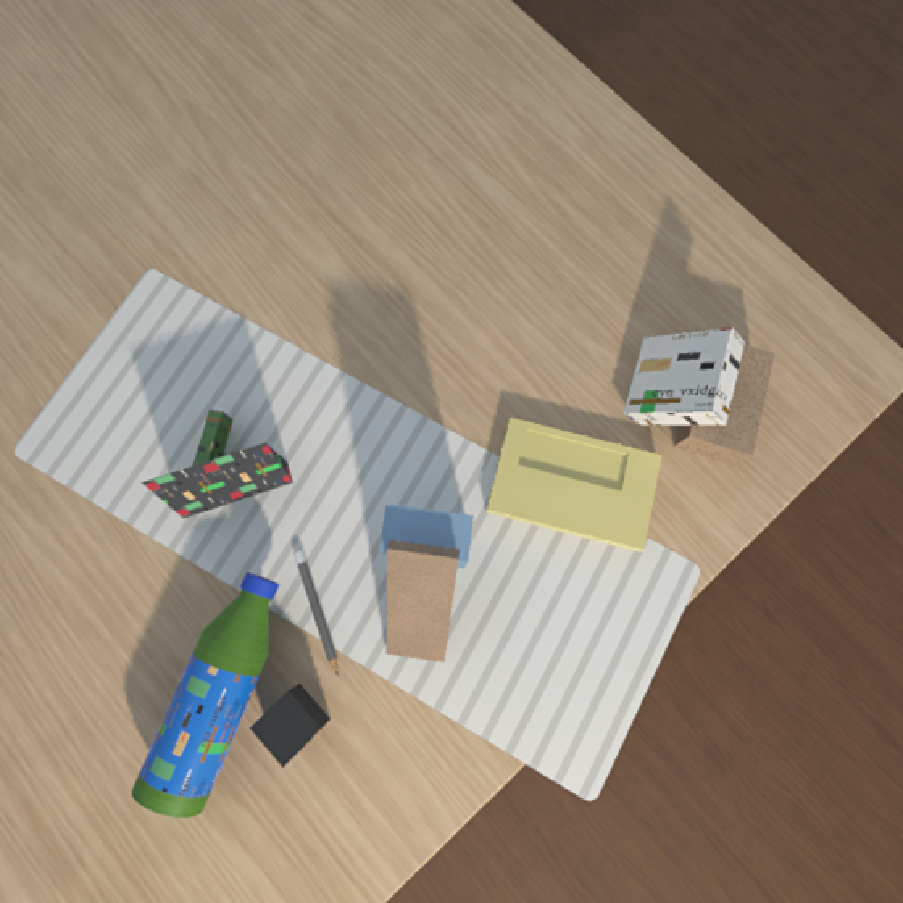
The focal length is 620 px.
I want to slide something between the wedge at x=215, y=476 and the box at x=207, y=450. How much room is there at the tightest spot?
0.3 in.
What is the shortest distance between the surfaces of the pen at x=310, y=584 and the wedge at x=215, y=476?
2.5 in.
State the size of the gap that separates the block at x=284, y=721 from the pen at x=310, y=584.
1.1 in.
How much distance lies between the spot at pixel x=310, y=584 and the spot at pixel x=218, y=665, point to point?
3.9 in.
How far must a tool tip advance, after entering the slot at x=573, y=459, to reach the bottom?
0.2 in.
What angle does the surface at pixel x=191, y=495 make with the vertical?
17 degrees.
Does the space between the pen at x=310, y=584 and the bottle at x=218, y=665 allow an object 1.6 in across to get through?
No.
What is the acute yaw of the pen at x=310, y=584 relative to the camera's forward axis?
22 degrees.
